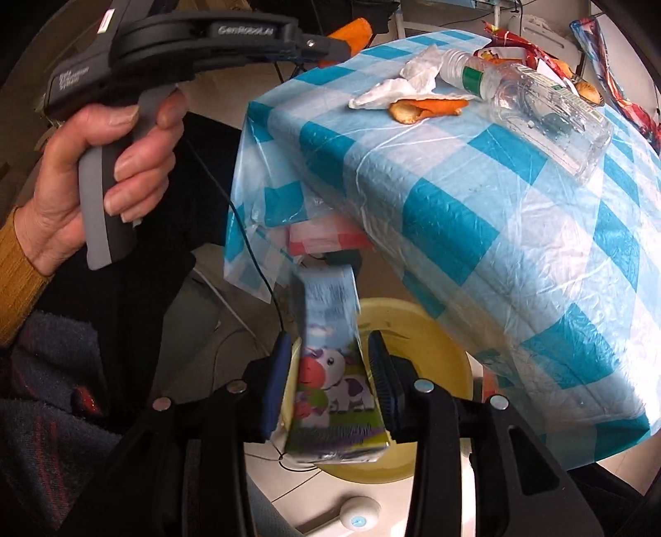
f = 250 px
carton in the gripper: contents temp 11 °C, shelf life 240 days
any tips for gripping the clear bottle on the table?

grip gently, it may crush or roll

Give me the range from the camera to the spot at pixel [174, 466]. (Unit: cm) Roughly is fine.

4 centimeters.

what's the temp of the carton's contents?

The carton's contents are at 11 °C.

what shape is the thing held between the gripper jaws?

It's a rectangular box, like a small carton.

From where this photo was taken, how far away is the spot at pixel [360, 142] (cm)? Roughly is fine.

15 centimeters.

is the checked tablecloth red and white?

no, it's blue and white

